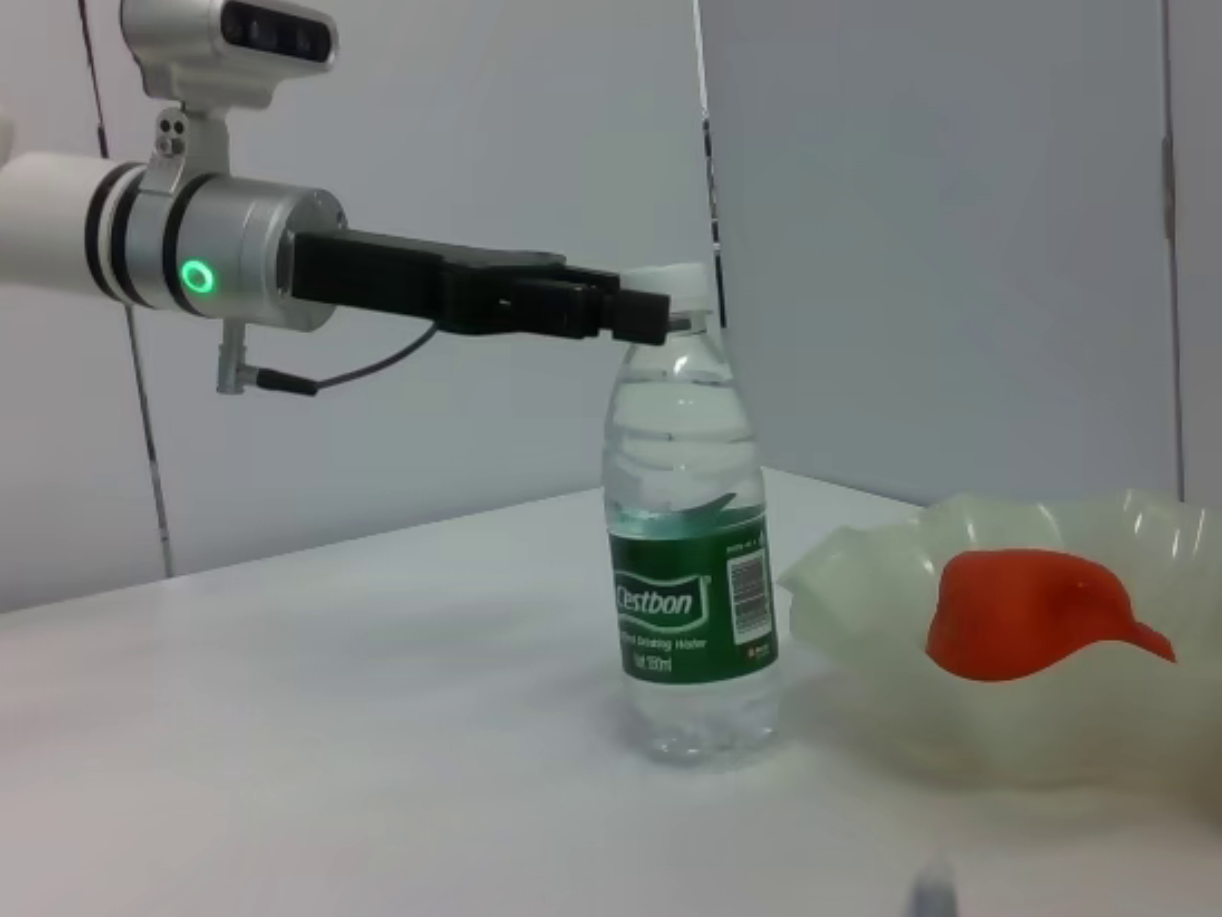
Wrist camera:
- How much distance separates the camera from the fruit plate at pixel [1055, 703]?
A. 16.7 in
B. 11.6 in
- A
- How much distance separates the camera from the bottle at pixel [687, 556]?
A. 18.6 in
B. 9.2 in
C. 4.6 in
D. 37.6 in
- A
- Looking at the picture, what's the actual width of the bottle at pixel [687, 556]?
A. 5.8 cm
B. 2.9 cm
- A
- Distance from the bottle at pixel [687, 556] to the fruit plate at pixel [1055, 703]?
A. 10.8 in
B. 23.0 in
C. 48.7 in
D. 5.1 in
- D
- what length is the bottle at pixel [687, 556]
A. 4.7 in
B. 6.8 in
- B
